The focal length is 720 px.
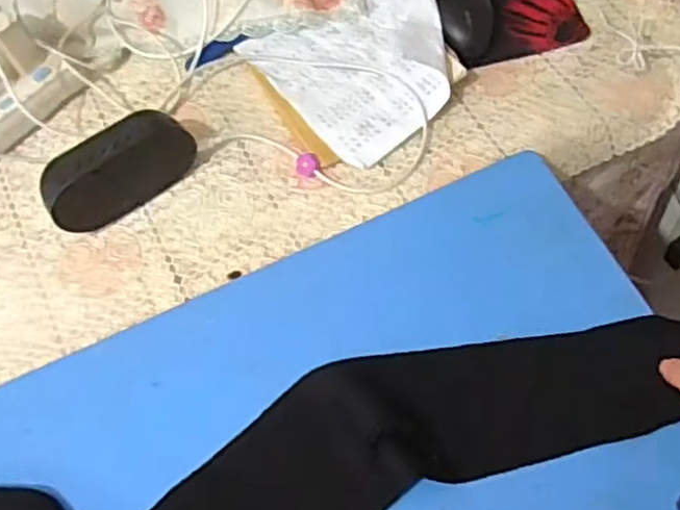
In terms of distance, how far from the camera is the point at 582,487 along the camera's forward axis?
536mm

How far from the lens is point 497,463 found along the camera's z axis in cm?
54.3

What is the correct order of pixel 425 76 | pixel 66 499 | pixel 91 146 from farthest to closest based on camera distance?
pixel 425 76 > pixel 91 146 > pixel 66 499

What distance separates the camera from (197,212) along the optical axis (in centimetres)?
70.1

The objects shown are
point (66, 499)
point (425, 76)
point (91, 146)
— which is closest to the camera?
point (66, 499)

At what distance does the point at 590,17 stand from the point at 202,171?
0.449 meters

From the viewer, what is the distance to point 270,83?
0.747 m

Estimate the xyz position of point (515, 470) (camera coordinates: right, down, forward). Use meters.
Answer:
(0.133, 0.160, 0.542)

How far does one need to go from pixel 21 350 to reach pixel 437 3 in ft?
1.690

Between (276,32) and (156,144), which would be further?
(276,32)

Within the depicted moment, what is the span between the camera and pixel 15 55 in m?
0.727

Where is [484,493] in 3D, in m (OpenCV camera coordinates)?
(0.109, 0.174, 0.539)

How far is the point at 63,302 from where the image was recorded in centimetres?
67.5

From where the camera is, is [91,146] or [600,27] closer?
[91,146]

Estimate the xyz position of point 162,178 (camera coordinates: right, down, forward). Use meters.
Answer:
(-0.164, -0.075, 0.701)

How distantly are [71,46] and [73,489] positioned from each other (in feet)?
1.491

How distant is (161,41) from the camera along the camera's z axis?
2.566 feet

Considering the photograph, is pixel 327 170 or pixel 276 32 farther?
pixel 276 32

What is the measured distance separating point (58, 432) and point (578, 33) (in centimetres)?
62.4

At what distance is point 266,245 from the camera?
0.677m

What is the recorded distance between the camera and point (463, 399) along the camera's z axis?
21.73 inches

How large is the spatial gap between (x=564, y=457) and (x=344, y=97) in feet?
1.310

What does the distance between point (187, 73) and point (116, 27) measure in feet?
0.320
